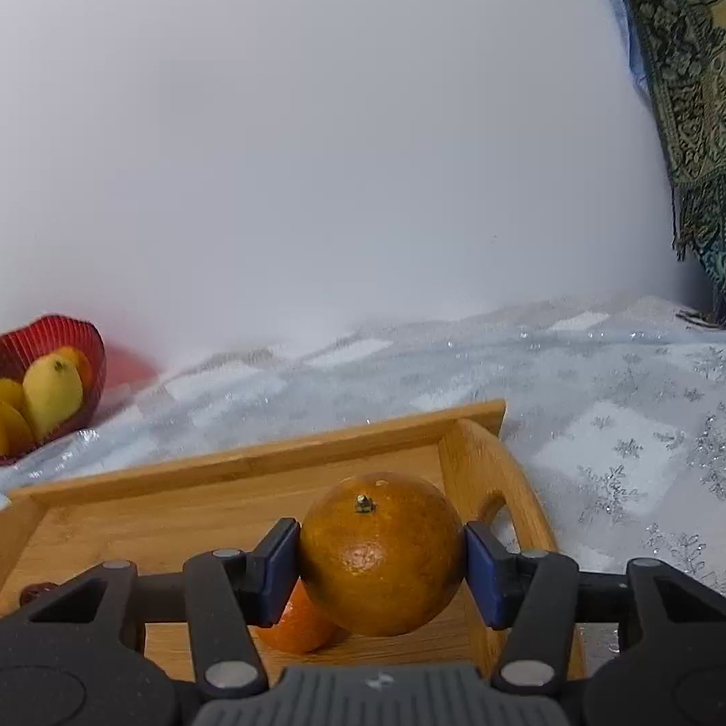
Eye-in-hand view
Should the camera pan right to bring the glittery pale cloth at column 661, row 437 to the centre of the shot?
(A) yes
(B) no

A

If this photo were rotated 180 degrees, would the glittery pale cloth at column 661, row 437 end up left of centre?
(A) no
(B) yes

B

